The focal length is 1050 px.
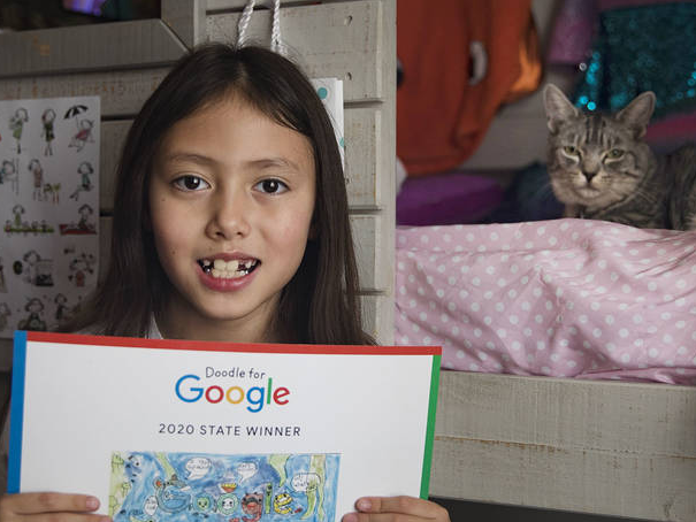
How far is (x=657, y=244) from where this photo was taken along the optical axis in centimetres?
130

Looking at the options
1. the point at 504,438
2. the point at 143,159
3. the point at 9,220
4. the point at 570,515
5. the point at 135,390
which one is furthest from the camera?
the point at 570,515

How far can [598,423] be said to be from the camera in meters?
1.21

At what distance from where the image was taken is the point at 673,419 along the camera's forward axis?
1.17 metres

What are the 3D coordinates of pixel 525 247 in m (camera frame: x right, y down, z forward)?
(0.23, -0.02, 1.37)

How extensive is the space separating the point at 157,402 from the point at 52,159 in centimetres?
69

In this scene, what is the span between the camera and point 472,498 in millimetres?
1278

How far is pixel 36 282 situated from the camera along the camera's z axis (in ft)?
4.85

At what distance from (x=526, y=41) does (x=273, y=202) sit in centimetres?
134

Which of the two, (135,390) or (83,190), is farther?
(83,190)

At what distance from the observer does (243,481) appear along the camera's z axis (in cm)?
86

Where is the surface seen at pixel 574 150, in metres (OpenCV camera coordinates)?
(0.40, -0.20, 1.84)

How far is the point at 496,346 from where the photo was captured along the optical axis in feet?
4.27

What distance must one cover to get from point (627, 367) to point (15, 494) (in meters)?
0.69

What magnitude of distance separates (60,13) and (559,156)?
1.28m

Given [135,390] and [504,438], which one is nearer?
[135,390]

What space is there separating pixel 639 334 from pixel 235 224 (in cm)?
52

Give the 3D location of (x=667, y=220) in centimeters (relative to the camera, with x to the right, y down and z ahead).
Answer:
(57, -7, 186)

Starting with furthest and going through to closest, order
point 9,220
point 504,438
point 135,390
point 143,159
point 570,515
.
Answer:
point 570,515
point 9,220
point 504,438
point 143,159
point 135,390

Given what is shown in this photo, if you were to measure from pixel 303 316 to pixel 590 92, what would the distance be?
3.87 feet

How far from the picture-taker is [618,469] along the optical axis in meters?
1.20

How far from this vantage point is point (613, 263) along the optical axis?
4.16 feet

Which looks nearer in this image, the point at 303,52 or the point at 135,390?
the point at 135,390
